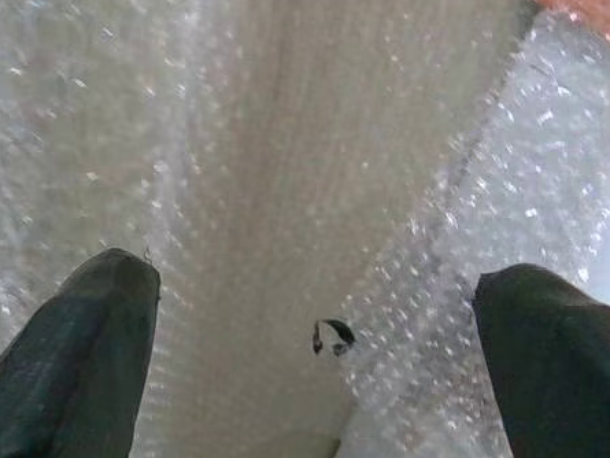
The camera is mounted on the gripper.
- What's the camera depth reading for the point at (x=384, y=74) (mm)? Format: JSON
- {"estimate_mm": 246}
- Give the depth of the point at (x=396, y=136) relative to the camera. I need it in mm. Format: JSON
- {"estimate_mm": 269}
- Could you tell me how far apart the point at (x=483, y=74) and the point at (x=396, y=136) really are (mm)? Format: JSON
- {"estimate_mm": 50}
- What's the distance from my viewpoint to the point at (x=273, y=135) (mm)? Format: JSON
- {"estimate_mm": 231}
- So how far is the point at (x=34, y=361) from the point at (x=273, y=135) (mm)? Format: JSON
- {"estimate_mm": 178}
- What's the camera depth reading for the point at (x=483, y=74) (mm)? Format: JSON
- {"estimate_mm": 272}
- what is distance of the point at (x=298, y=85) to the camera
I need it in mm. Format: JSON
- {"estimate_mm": 224}
